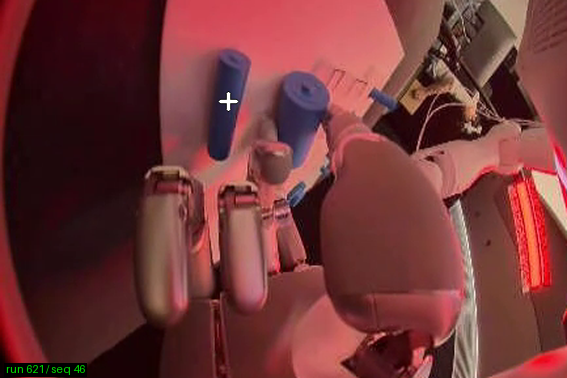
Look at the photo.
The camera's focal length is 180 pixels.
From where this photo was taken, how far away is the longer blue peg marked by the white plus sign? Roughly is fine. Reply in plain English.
It's roughly 3 inches from the lens.
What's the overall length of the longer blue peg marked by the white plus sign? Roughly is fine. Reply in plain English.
Somewhere around 2 inches.
